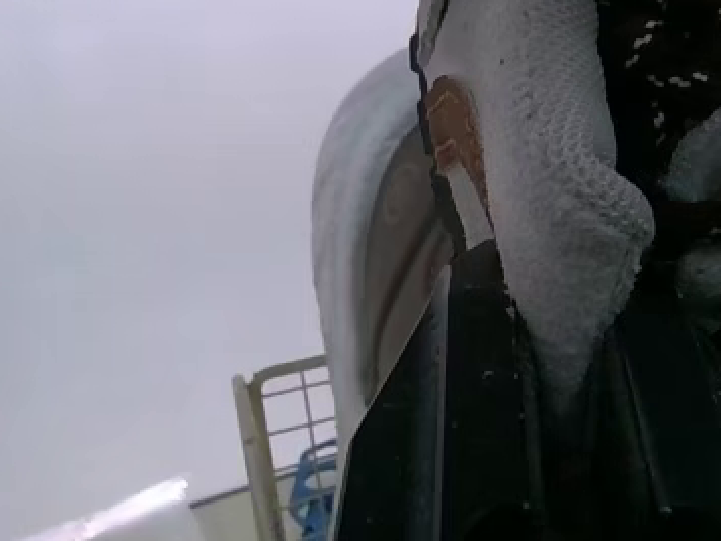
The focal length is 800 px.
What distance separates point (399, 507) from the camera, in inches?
Estimated at 2.5 inches.
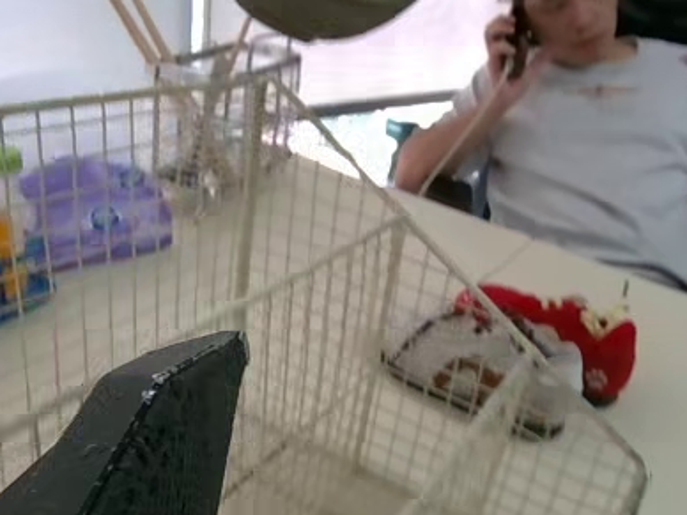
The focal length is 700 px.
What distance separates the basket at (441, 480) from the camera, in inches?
Estimated at 9.0 inches.
